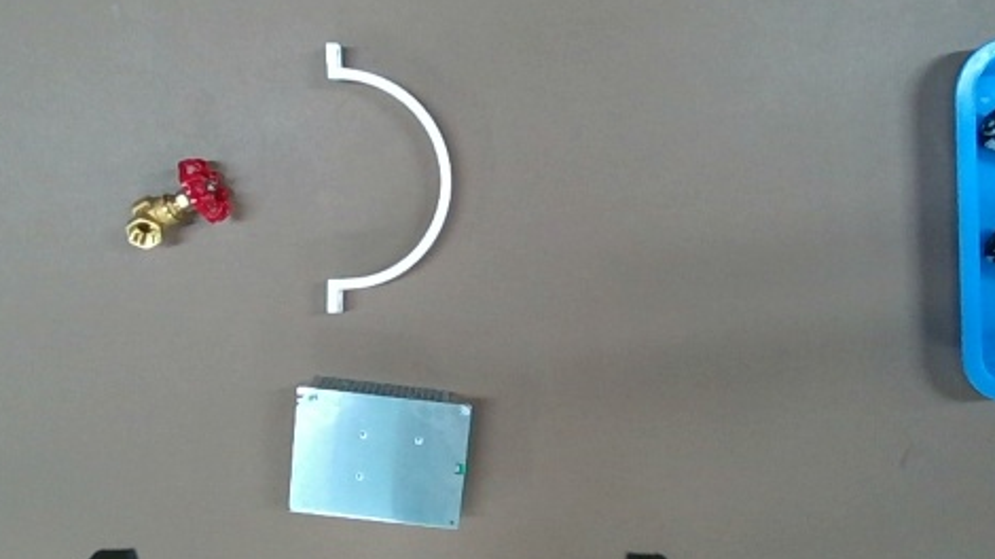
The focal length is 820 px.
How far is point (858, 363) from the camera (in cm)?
63.3
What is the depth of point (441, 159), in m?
0.603
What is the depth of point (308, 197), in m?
0.629
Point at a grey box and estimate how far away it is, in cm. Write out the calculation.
Location: (380, 449)
Opposite edges: (296, 443), (466, 461)
Apparent size = sqrt((466 - 296)**2 + (461 - 443)**2) = 171 px
Actual size ~ 12.9 cm
Distance = focal length * actual size / apparent size = 820 * 12.9 / 171 = 61.9 cm
